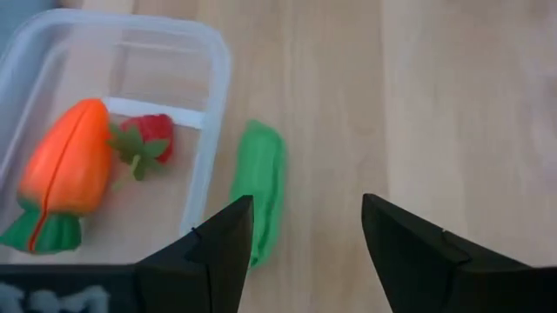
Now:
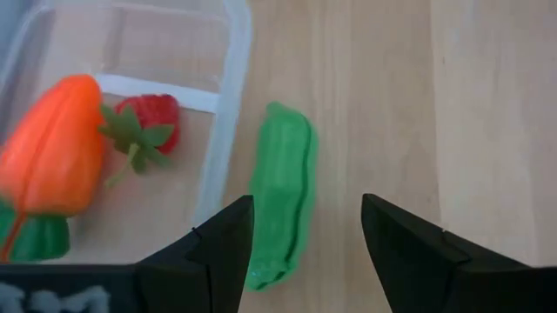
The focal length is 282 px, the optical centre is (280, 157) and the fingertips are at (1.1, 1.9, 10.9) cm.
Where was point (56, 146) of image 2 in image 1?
[73, 156]
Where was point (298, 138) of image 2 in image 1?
[271, 148]
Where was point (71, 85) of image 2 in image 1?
[86, 107]
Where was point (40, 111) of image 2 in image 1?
[59, 129]
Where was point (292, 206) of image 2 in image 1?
[264, 204]
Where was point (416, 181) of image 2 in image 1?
[368, 182]
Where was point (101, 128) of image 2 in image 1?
[109, 142]
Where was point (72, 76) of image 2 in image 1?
[86, 100]
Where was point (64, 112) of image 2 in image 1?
[80, 129]
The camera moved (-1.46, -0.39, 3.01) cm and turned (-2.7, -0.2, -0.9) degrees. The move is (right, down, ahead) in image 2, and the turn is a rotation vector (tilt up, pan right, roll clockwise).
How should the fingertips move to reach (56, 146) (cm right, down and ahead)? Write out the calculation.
In image 1: (73, 156)
Lens distortion: small
Corrected for the turn = (73, 156) rotated by (2.7, 0.2, 0.9) degrees = (74, 139)
Disparity in x = 74 - 56 = 18 px
Pixels from centre = 74 - 280 = -206 px
Depth = (focal length · move right - pixels from centre · move ahead) / disparity = (282 · (-1.46) - (-206) · 3.01) / 18 = (-411.72 - (-620.06)) / 18 = 208.34 / 18 = 11.6 cm
Right of the camera = (x - centre x) · depth / focal length = (56 - 280) · 11.6 / 282 = -9.2 cm
Down from the camera = (y - centre y) · depth / focal length = (146 - 157) · 11.6 / 282 = -0.5 cm
From the fingertips = (right, down, depth) - fingertips = (-9.2, -0.5, 11.6) - (1.1, 1.9, 10.9) = (-10.3, -2.4, 0.7) cm
Would the fingertips close on that exact spot? no
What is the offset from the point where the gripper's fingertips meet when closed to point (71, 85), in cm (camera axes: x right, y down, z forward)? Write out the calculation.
In image 1: (86, 107)
Lens distortion: small, but the shift is too small to rely on once the turn is undone
Estimated depth ≈ 12.9 cm
Right of the camera = (x - centre x) · depth / focal length = (71 - 280) · 12.9 / 282 = -9.6 cm
Down from the camera = (y - centre y) · depth / focal length = (85 - 157) · 12.9 / 282 = -3.3 cm
From the fingertips = (right, down, depth) - fingertips = (-9.6, -3.3, 12.9) - (1.1, 1.9, 10.9) = (-10.7, -5.2, 2.0) cm
Would the fingertips close on that exact spot? no
